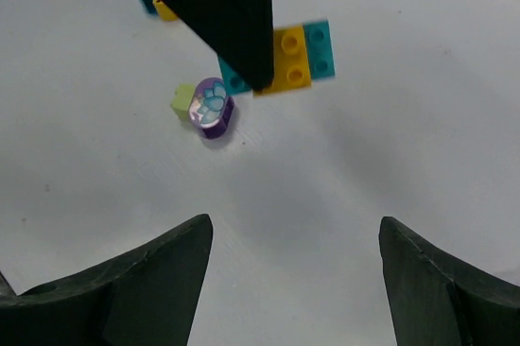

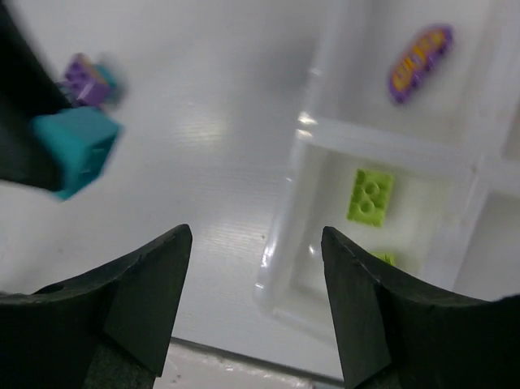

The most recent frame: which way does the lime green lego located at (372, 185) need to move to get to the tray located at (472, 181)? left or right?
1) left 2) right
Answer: 2
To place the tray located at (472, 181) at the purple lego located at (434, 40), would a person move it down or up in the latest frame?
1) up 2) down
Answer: 1
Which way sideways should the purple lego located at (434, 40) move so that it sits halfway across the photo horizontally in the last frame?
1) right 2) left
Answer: 2
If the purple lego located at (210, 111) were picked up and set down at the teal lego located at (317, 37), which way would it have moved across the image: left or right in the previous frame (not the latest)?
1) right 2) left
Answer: 1
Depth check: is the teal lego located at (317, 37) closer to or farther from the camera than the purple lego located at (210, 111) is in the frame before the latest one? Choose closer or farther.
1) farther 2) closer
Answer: 2
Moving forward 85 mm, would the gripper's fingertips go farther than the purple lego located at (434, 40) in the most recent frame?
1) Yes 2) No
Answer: 2
